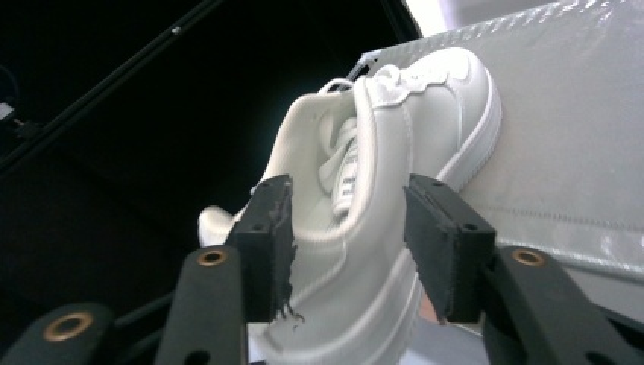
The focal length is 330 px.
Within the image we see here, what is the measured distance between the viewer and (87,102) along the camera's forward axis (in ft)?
3.209

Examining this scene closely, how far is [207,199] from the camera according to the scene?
51.30 inches

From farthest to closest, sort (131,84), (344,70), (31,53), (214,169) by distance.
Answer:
(344,70), (214,169), (131,84), (31,53)

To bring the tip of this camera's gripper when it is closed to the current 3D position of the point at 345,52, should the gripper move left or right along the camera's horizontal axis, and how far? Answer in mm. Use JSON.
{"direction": "right", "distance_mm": 99}

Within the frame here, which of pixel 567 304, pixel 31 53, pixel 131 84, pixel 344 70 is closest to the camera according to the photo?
pixel 567 304

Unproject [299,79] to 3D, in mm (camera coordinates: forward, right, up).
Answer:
(1422, -92, 440)

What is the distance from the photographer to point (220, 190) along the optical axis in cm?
132.6

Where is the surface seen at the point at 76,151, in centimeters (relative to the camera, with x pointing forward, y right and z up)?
(102.3, -76.4, 9.6)

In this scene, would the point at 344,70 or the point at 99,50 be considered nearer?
the point at 99,50

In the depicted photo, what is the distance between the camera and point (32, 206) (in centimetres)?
98.9

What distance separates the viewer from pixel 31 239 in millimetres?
998

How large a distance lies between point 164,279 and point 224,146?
55.4 cm

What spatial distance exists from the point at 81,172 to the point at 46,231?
0.678ft

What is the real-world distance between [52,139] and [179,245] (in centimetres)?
54.8

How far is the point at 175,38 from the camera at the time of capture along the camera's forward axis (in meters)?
1.096

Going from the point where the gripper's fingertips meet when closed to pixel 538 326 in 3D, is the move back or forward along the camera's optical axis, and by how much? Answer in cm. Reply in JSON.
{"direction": "back", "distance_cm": 6.0}

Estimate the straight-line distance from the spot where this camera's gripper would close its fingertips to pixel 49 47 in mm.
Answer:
1192

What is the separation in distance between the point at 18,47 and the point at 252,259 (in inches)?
47.58

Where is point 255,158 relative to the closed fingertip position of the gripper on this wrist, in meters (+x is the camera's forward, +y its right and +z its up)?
(1.274, -0.283, 0.103)

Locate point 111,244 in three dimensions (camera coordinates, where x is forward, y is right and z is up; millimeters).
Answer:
(1137, -727, -215)

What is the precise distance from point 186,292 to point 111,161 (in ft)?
4.034

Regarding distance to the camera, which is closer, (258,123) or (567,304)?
(567,304)

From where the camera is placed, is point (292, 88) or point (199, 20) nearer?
point (199, 20)

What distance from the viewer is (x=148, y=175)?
1165 mm

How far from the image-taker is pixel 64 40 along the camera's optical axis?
945mm

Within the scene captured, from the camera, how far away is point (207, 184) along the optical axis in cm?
129.1

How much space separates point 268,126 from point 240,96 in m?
0.167
